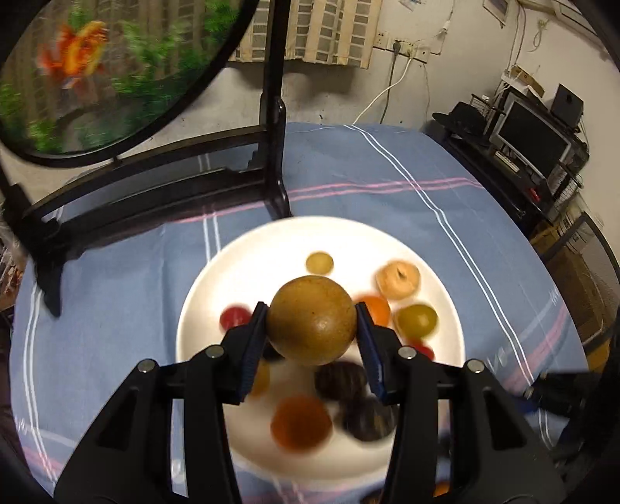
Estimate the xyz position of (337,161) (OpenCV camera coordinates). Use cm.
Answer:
(4.4, -13.4, 36.2)

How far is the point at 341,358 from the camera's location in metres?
0.177

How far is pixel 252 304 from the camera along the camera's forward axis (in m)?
0.212

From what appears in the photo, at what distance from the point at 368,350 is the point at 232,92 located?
35.65 inches

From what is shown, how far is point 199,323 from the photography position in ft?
0.588

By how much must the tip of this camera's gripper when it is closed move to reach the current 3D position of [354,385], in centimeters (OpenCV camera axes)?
(3.5, 7.4, 2.9)

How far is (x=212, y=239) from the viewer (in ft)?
0.867

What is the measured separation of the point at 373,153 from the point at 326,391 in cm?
37.4

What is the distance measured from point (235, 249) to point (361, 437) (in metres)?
0.200

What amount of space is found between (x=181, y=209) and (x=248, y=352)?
230 mm

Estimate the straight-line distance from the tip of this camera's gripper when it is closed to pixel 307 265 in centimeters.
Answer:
10.9

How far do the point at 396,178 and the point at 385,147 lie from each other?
0.317 ft

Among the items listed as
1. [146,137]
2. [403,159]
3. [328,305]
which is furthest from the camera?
[403,159]

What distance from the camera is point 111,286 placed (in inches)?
7.81

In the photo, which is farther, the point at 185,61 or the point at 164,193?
the point at 164,193

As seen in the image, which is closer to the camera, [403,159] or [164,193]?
[164,193]

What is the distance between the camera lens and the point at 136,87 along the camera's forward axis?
0.428 feet

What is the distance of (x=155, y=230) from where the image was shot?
0.253m

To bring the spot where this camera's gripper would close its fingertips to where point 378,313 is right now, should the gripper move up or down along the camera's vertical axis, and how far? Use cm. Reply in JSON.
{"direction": "down", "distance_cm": 2.0}

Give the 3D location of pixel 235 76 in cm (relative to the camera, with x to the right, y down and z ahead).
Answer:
(-26.0, -59.3, 65.1)

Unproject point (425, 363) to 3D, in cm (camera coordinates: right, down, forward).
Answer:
(4.0, 4.1, 6.8)

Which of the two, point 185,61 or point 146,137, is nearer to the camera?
point 185,61

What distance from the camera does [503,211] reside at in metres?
0.374

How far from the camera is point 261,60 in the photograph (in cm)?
56.4

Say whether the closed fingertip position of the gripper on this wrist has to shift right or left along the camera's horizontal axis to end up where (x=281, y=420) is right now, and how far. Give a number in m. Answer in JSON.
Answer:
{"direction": "left", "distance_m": 0.019}

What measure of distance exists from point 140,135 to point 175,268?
0.144 meters

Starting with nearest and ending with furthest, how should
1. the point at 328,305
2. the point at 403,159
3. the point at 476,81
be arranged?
1. the point at 328,305
2. the point at 403,159
3. the point at 476,81
